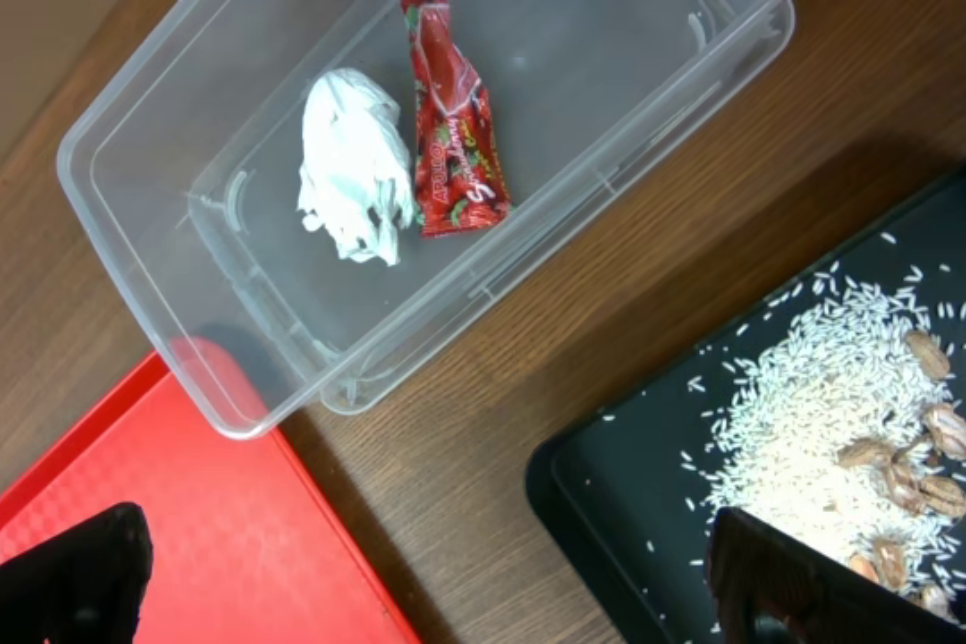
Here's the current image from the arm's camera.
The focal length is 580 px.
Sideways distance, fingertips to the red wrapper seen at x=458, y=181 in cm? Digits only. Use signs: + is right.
+1.5
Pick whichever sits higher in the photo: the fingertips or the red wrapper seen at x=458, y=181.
the red wrapper seen at x=458, y=181
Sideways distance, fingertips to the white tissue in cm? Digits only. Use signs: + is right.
-4.2
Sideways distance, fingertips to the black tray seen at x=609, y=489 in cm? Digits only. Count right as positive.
+9.5
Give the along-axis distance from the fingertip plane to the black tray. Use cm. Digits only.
17.0
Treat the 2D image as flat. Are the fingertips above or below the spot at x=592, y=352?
below
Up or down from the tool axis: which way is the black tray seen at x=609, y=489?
down
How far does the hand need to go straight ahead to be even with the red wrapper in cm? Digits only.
24.2
